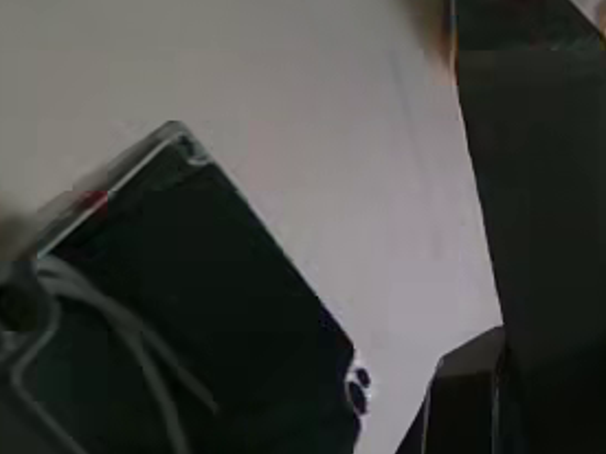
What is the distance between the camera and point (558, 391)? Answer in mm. 86
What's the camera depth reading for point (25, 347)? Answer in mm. 116
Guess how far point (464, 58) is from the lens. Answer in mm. 79
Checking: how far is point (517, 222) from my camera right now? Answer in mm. 81
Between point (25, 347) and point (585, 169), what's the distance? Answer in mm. 75
